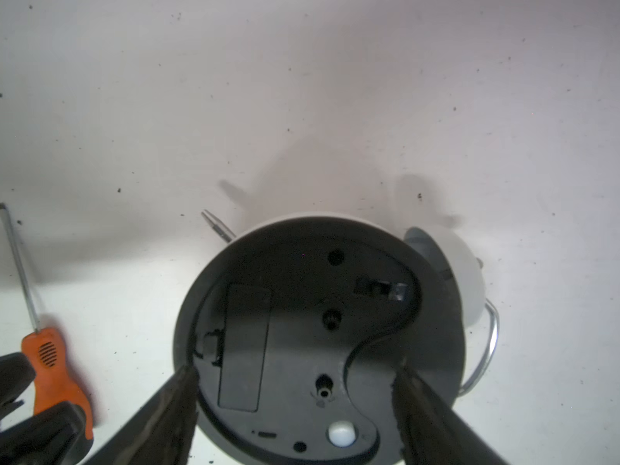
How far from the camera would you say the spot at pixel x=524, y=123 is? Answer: Looks like 5.5 inches.
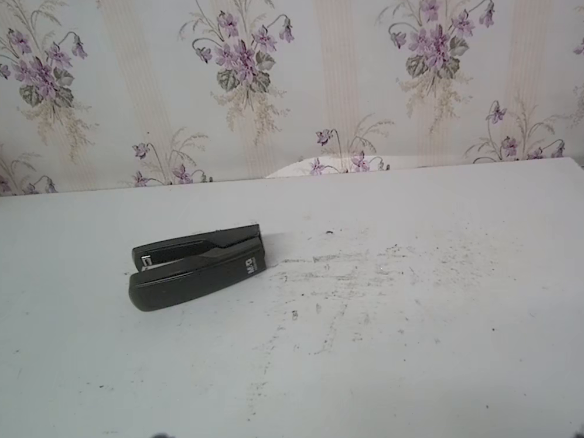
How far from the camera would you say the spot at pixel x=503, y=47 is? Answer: Looks like 15.7 inches.
